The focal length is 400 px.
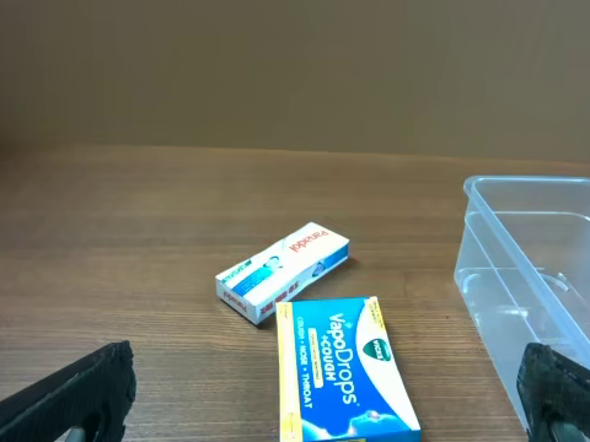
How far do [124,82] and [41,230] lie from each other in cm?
25.0

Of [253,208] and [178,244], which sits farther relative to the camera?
[253,208]

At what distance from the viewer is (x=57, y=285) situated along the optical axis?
370 mm

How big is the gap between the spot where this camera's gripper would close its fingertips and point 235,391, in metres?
0.20

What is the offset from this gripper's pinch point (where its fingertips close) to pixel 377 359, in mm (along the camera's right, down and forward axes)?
(47, 57, 163)

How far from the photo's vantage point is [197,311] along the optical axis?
0.34 m

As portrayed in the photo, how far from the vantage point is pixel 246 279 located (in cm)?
33.0

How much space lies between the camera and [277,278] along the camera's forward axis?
1.085ft

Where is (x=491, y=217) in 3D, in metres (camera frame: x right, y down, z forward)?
(0.141, -0.002, 0.275)

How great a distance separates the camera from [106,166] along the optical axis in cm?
57.2

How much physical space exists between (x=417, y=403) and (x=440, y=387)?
23 millimetres

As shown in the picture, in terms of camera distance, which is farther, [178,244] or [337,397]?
[178,244]

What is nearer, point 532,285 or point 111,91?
point 532,285

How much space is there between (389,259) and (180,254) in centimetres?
20.8

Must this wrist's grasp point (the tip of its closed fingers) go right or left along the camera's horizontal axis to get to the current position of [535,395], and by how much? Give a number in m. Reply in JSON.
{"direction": "right", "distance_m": 0.046}

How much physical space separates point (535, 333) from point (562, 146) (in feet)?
1.59

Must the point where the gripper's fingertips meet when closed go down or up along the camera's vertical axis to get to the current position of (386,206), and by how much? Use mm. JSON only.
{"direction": "up", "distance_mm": 51}

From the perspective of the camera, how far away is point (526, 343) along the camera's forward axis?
0.24 m

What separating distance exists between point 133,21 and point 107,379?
0.56 meters

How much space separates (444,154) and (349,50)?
21.5 centimetres

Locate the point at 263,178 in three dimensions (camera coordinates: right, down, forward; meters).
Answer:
(-0.041, -0.057, 0.543)

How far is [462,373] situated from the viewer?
11.10 inches

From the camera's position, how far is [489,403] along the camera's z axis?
26.2 cm

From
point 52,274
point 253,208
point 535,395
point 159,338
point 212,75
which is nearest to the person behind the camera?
point 535,395

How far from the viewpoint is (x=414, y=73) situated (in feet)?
1.79

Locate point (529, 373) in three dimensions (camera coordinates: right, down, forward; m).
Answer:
(0.054, 0.035, 0.086)

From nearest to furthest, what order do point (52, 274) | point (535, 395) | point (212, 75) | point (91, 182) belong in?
point (535, 395) < point (52, 274) < point (91, 182) < point (212, 75)
